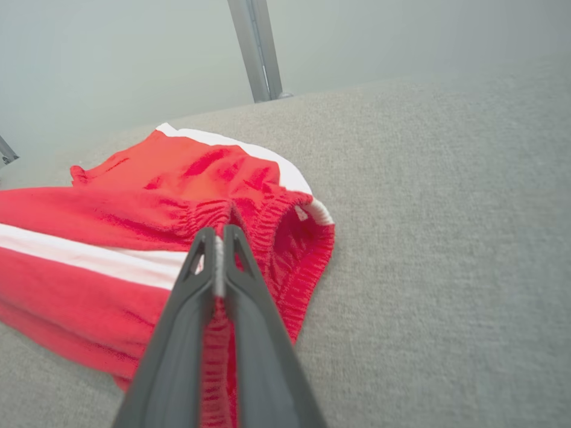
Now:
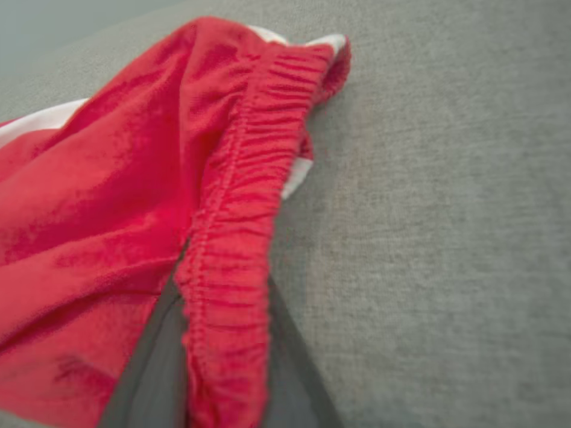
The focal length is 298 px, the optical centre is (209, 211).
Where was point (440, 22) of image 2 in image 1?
[343, 151]
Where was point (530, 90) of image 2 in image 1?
[366, 185]
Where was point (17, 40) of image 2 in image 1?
[99, 113]
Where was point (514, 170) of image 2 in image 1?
[345, 216]
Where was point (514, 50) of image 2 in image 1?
[367, 168]
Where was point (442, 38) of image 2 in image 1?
[340, 159]
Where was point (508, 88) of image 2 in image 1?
[357, 184]
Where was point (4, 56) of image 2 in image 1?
[86, 123]
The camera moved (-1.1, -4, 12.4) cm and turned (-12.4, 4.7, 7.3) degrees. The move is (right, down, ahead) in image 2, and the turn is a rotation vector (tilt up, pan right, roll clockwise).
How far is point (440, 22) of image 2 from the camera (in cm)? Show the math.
Match in image 1: (343, 151)
Lens distortion: too large to triangulate
Depth ≈ 11.5 cm
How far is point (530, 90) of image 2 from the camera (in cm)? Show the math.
Match in image 1: (366, 185)
Lens distortion: too large to triangulate
Depth ≈ 8.8 cm
